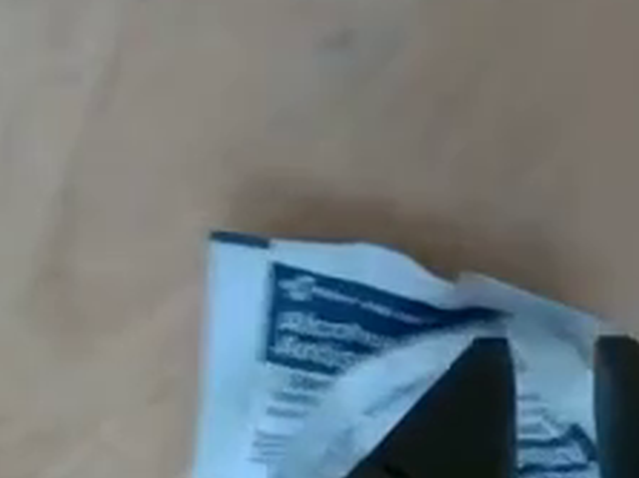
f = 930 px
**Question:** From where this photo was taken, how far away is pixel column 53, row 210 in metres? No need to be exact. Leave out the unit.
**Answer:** 0.13

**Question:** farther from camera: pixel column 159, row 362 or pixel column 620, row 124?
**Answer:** pixel column 159, row 362

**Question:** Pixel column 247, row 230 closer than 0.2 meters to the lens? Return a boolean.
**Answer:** true

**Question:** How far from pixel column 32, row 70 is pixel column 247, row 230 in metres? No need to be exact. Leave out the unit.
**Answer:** 0.03

